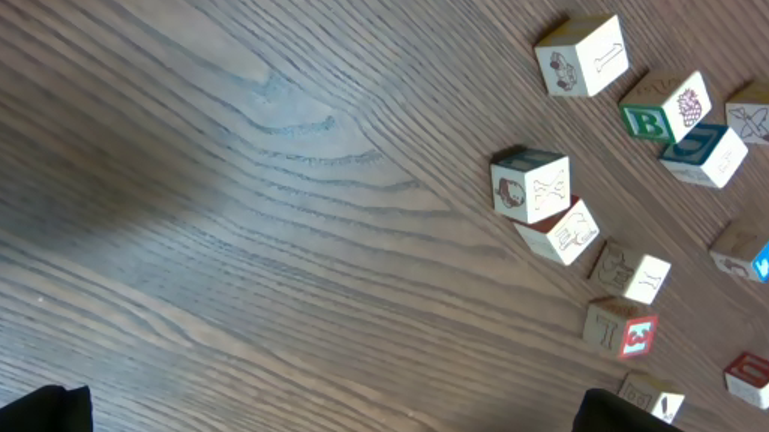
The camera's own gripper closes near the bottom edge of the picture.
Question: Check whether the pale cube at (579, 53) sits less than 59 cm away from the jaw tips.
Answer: yes

